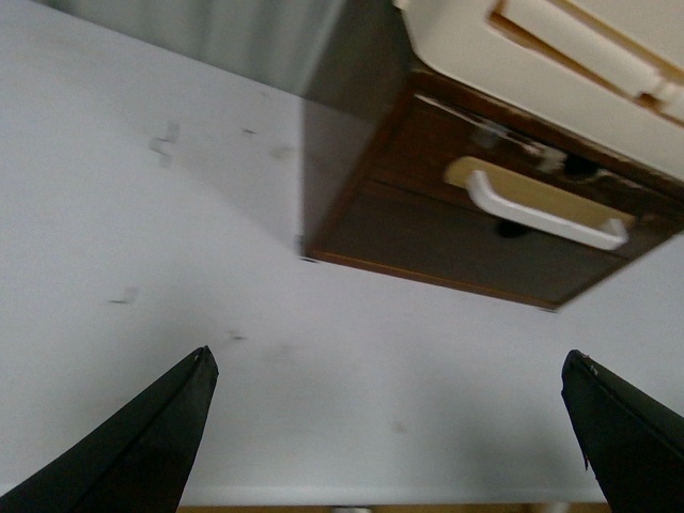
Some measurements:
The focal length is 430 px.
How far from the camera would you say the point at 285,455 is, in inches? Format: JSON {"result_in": 11}
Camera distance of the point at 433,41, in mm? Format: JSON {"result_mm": 239}
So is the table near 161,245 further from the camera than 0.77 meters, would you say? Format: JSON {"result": false}
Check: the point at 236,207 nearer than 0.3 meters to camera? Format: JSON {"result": false}
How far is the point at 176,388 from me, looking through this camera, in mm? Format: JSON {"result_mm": 83}
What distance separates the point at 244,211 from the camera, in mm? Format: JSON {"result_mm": 406}
